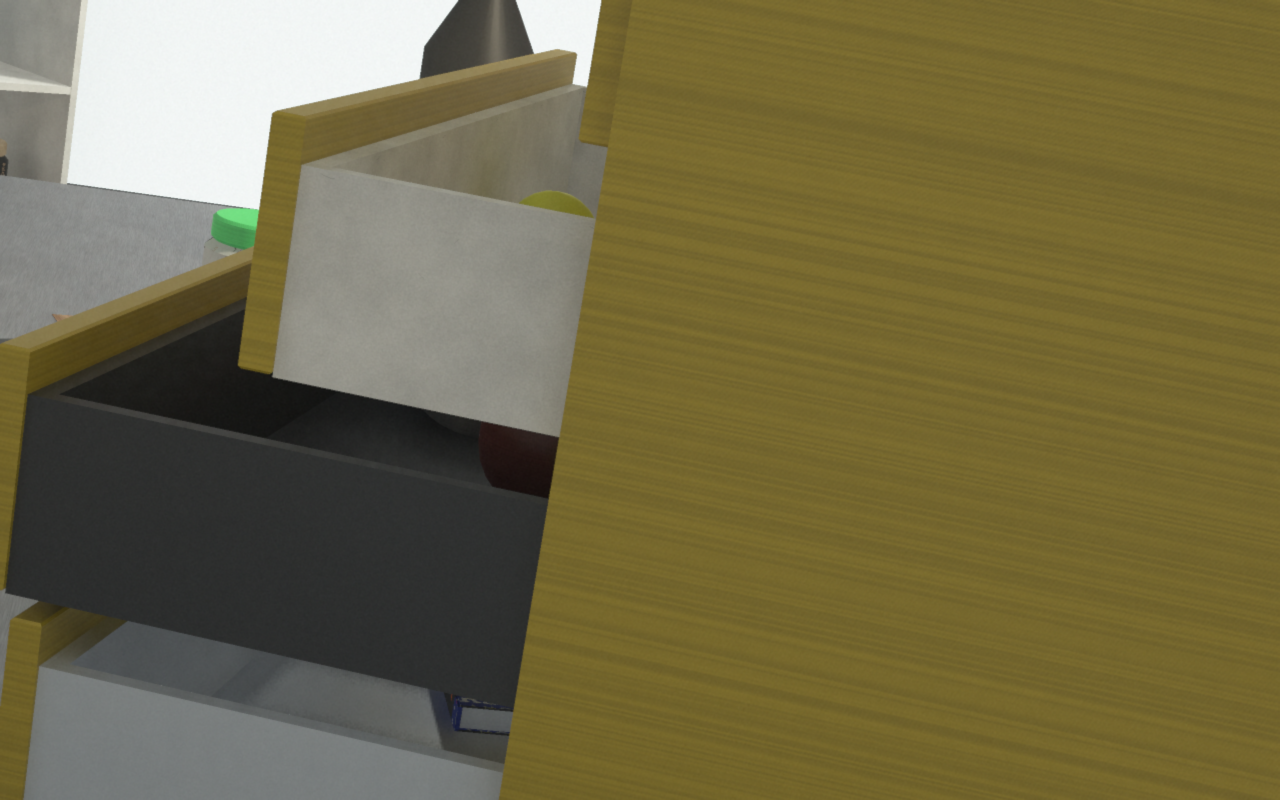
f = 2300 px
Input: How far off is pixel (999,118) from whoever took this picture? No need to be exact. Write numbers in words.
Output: seventy-two centimetres
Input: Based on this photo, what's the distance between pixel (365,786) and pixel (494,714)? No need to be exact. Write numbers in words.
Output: twenty-one centimetres
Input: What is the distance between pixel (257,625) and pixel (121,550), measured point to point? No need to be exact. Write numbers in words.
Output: five centimetres
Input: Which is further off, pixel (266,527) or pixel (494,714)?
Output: pixel (494,714)
